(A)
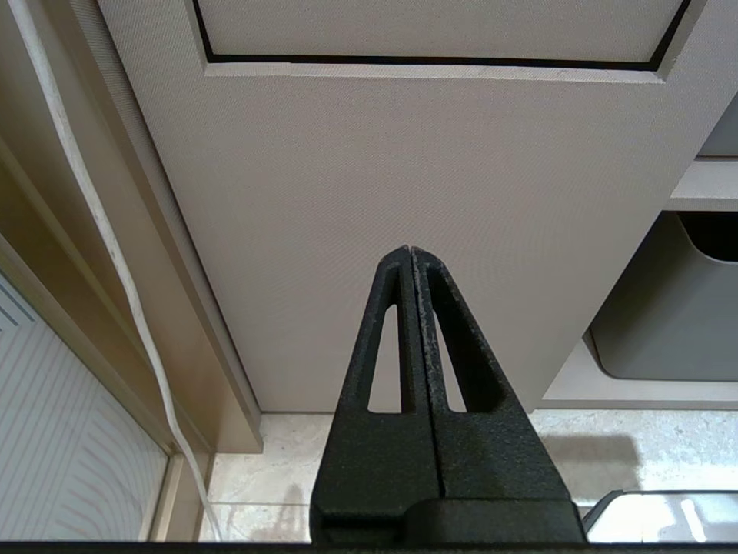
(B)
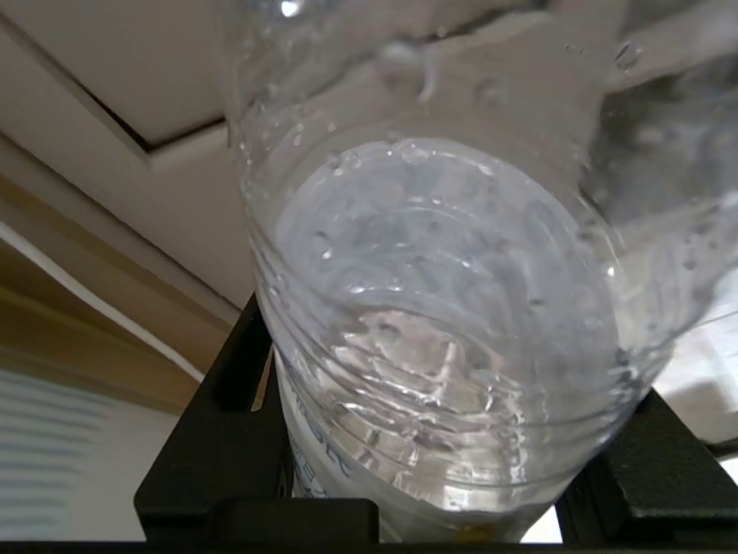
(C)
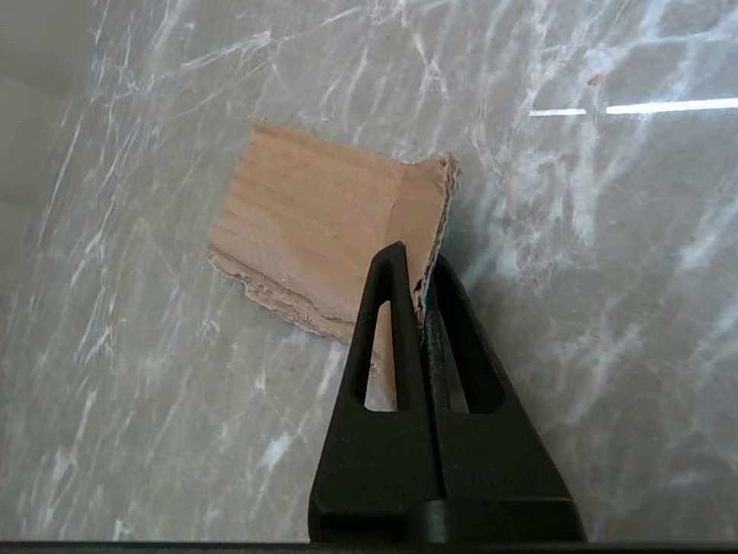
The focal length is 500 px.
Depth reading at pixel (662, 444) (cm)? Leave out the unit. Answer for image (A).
71.6

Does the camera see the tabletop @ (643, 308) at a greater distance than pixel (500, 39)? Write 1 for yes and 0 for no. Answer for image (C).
0

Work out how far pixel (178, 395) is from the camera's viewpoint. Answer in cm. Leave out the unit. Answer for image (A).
55.9

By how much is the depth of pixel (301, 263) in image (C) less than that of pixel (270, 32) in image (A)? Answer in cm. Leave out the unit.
14.5

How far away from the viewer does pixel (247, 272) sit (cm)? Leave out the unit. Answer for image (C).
17.2

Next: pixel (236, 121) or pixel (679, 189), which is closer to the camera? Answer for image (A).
pixel (236, 121)

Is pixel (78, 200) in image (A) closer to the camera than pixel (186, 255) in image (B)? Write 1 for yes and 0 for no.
1

